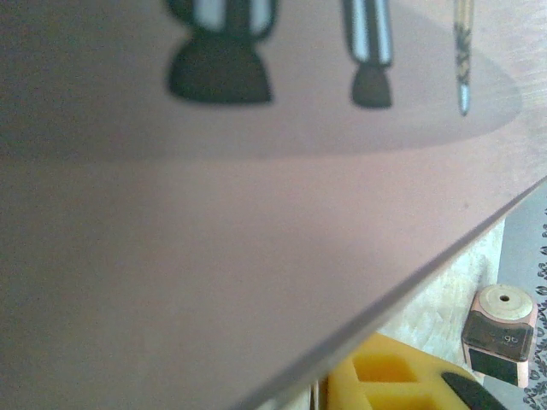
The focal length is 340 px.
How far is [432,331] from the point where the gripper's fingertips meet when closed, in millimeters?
252

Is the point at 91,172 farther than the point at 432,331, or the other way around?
the point at 432,331

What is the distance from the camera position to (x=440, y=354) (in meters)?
0.31

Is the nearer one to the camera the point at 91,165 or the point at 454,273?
the point at 91,165

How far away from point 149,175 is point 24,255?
3.7cm

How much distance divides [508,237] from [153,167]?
0.60 m

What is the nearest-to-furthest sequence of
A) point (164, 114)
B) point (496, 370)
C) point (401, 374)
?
1. point (401, 374)
2. point (164, 114)
3. point (496, 370)

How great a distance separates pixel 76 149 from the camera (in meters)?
0.09

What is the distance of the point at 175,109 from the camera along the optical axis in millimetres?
106

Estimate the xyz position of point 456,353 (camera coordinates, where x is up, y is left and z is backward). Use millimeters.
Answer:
(-152, -197, -348)

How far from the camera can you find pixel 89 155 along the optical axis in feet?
0.30

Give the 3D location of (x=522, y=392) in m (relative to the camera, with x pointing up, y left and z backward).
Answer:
(-0.261, -0.360, -0.471)

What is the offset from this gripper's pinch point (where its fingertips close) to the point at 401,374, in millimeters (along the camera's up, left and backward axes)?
(3, -24, 32)

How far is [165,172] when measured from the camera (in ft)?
0.34

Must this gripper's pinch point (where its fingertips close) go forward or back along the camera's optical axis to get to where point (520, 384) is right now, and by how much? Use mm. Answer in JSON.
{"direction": "forward", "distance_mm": 241}

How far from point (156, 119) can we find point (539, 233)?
0.60 m

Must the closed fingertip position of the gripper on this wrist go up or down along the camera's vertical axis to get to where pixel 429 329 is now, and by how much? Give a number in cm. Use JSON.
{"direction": "down", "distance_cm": 6.9}

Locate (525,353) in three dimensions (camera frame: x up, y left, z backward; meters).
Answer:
(-0.140, -0.248, -0.320)

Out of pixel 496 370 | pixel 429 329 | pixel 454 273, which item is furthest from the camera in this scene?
pixel 496 370

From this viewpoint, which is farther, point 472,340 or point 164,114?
point 472,340

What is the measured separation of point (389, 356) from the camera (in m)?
0.07

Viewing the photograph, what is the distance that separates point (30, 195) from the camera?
0.272ft

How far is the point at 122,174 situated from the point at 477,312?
0.40 m

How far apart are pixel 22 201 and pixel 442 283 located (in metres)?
0.31

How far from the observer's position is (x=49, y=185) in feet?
0.28

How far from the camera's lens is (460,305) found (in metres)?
0.34

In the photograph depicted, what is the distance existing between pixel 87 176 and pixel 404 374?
89 mm
